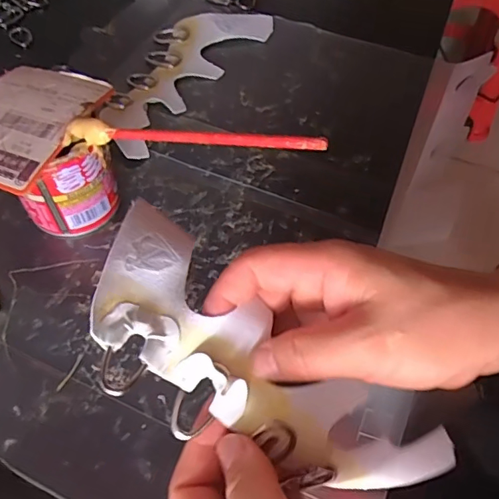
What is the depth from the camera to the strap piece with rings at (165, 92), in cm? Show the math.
Opposite edges: (125, 156), (268, 15)
True size parallel to the image plane ≈ 17.5 cm
Size in the image = √((268 - 125)² + (156 - 15)²) = 201 px
Focal length ≈ 500 px
Depth = focal length × true size / size in the image = 500 × 17.5 / 201 = 43.5 cm
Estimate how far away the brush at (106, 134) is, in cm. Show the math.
Opposite edges: (66, 131), (328, 144)
True size parallel to the image plane ≈ 14.1 cm
Size in the image = √((328 - 66)² + (144 - 131)²) = 262 px
Depth = focal length × true size / size in the image = 500 × 14.1 / 262 = 26.9 cm
